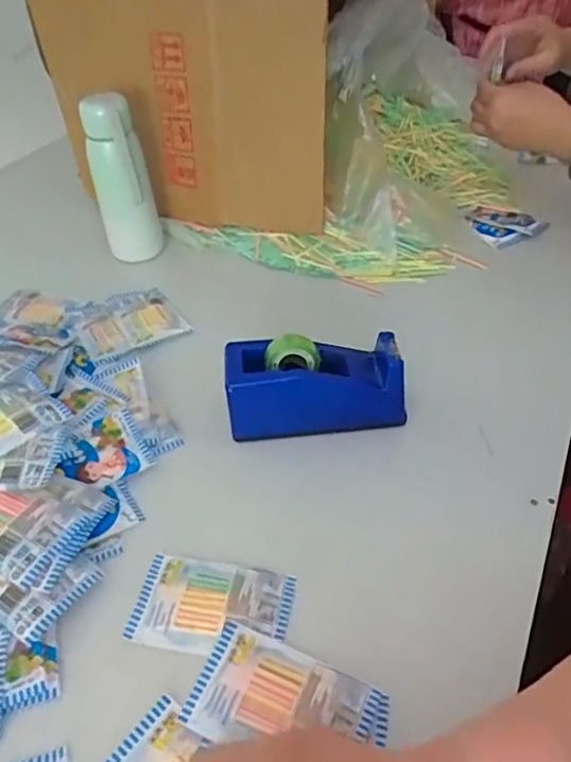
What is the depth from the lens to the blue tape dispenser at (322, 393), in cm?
50.4
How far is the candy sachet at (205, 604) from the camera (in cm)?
40.0
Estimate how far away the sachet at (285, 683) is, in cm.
34.8
